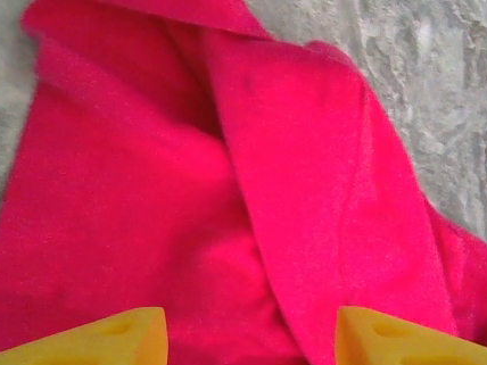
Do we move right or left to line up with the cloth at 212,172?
left

